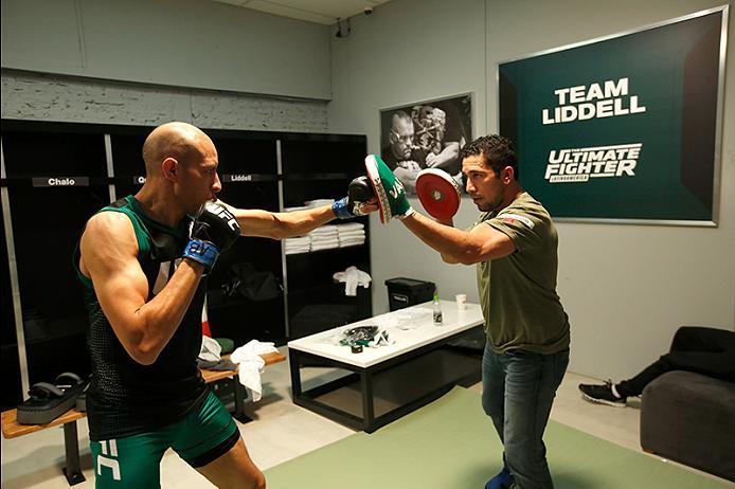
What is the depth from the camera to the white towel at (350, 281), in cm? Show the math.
Edges: (345, 294), (370, 276)
Real size across the view ~ 30.6 cm
Size in pixels = sqrt((370 - 345)**2 + (294 - 276)**2) = 31 px
Focal length ~ 520 px
Depth = focal length * real size / size in pixels = 520 * 30.6 / 31 = 513.3 cm
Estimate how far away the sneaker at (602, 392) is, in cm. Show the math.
Edges: (578, 389), (627, 398)
Real size across the view ~ 31.1 cm
Size in pixels = sqrt((627 - 578)**2 + (398 - 389)**2) = 50 px
Depth = focal length * real size / size in pixels = 520 * 31.1 / 50 = 323.4 cm
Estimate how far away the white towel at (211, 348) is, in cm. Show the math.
Edges: (209, 336), (209, 362)
Real size across the view ~ 16.2 cm
Size in pixels = 362 - 336 = 26 px
Depth = focal length * real size / size in pixels = 520 * 16.2 / 26 = 324.0 cm
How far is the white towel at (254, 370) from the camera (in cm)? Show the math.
Edges: (253, 339), (253, 402)
Real size across the view ~ 38.8 cm
Size in pixels = 402 - 339 = 63 px
Depth = focal length * real size / size in pixels = 520 * 38.8 / 63 = 320.3 cm
